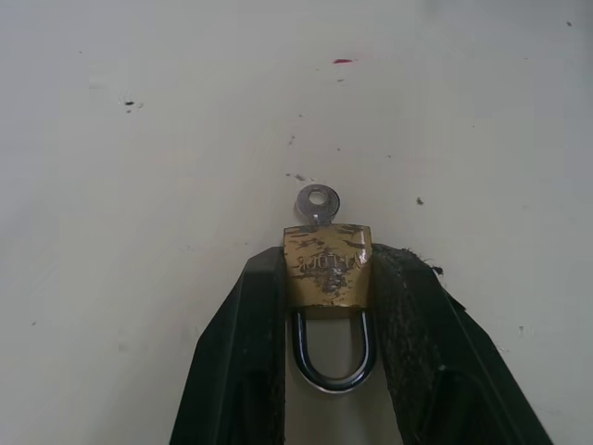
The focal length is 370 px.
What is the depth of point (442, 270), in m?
0.10
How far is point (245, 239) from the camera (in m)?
0.11
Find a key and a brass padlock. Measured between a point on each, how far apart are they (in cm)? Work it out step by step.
Key: pixel (317, 202), depth ≈ 11.2 cm
Brass padlock: pixel (327, 263), depth ≈ 9.2 cm
Difference across the image ≈ 1.7 cm
Depth difference = 11.2 - 9.2 = 2.0 cm
Distance = sqrt(difference across the image^2 + depth difference^2) = sqrt(1.7^2 + 2.0^2) = 2.6 cm
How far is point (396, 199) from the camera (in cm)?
11.4
